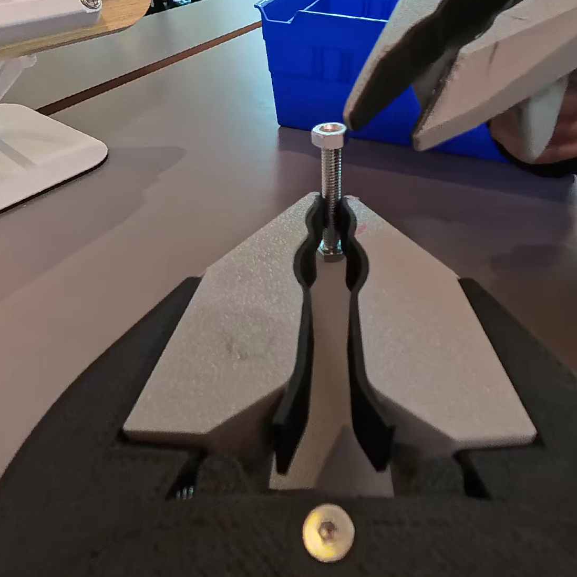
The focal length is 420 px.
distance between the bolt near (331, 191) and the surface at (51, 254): 20.9 cm
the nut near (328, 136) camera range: 11.7 cm
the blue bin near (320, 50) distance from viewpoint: 31.1 cm
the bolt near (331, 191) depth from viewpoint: 12.9 cm
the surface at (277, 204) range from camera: 30.1 cm
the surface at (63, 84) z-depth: 45.3 cm
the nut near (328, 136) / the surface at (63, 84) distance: 45.2 cm
